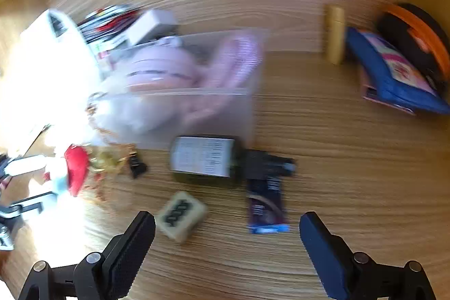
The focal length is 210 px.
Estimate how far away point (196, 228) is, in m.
0.15
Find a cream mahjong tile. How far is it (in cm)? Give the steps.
Pixel: (181, 211)
Edges: (164, 235), (196, 198)
Apparent size = sqrt((196 - 164)**2 + (235 - 198)**2) = 49 px
True size ~ 3.5 cm
Distance = focal length * true size / apparent size = 210 * 3.5 / 49 = 15.0 cm
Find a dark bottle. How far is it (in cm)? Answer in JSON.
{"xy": [206, 162], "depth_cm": 14.7}
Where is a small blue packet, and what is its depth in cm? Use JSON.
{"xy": [266, 206], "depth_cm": 14.9}
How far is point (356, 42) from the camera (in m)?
0.22
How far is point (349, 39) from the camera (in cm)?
24.0
